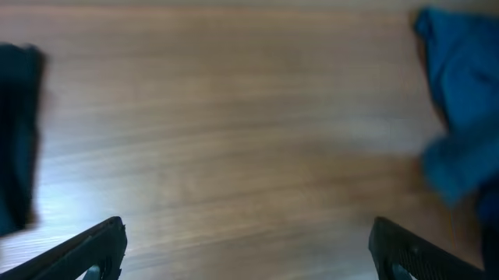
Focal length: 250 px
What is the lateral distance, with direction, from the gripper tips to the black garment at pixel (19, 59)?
30.9 cm left

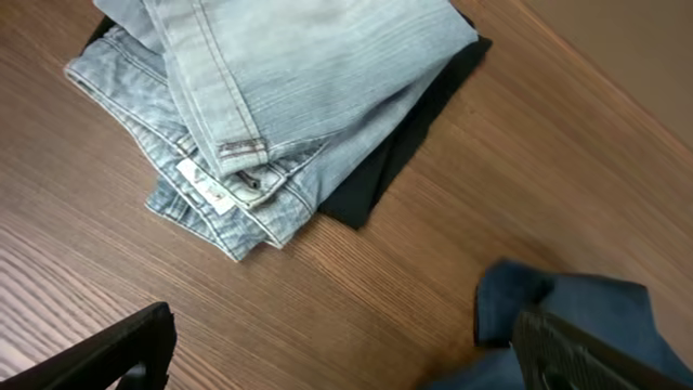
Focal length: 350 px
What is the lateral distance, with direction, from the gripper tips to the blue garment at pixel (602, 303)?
22.8 cm right

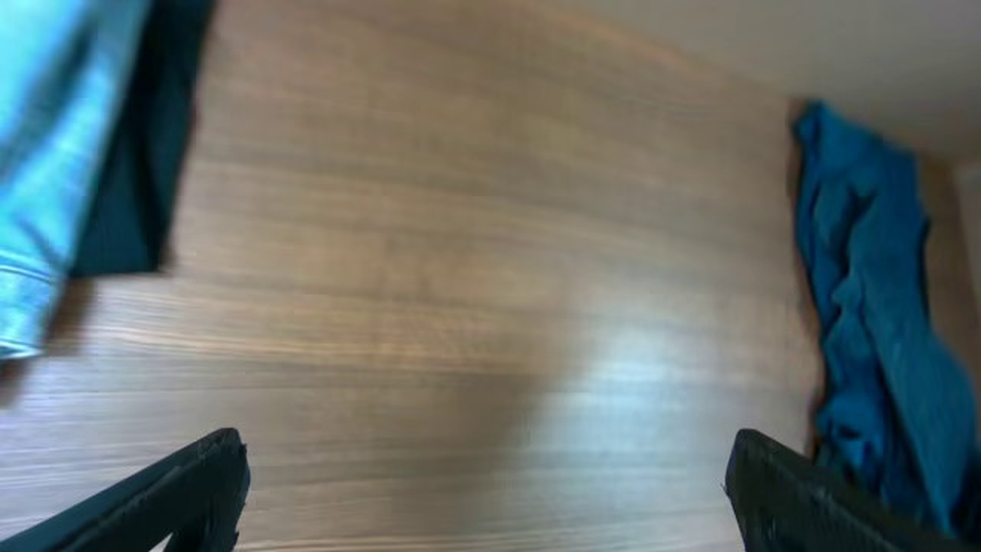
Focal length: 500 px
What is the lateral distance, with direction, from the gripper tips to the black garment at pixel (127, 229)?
22.0 cm left

